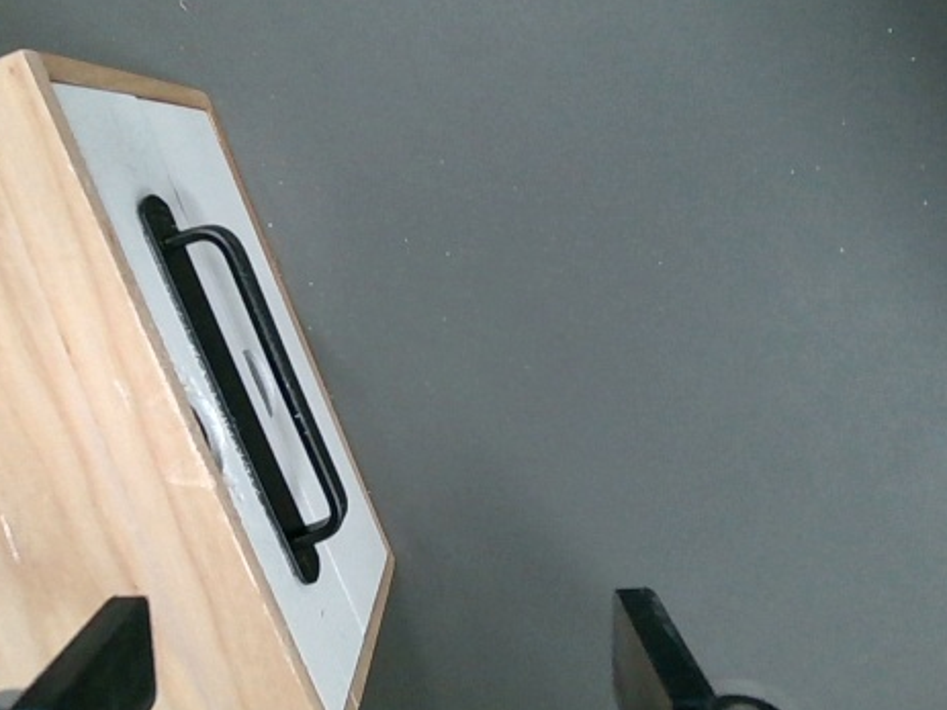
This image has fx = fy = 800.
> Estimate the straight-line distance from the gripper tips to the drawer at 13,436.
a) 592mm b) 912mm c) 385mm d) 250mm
d
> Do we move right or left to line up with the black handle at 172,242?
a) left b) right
a
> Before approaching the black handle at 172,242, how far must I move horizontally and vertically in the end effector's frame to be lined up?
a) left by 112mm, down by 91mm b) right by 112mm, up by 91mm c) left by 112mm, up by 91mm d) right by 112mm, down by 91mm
c
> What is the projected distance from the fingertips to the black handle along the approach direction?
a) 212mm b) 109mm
a
